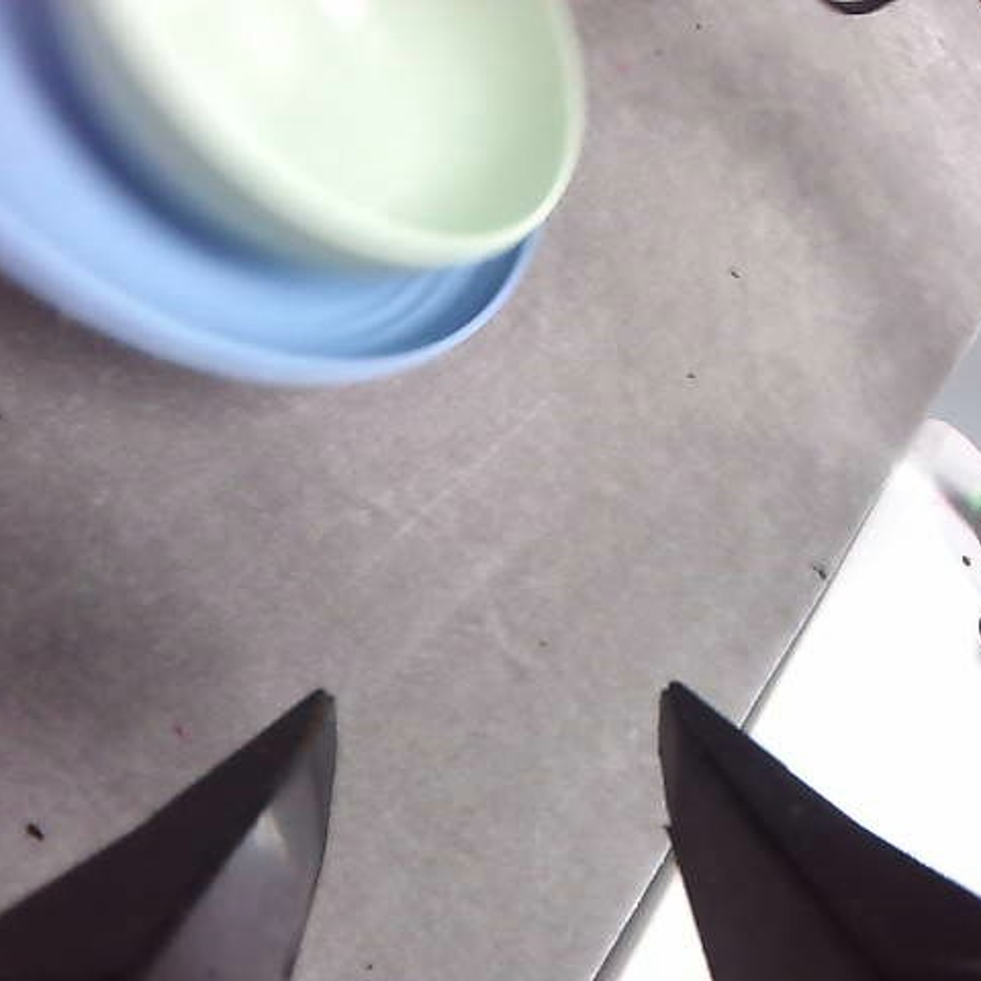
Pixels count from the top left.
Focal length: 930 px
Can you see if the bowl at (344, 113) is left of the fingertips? Yes
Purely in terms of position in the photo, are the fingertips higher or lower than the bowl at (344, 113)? Lower
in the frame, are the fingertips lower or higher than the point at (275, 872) Higher
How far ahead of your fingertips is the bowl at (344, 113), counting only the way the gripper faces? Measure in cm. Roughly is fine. Approx. 26 cm
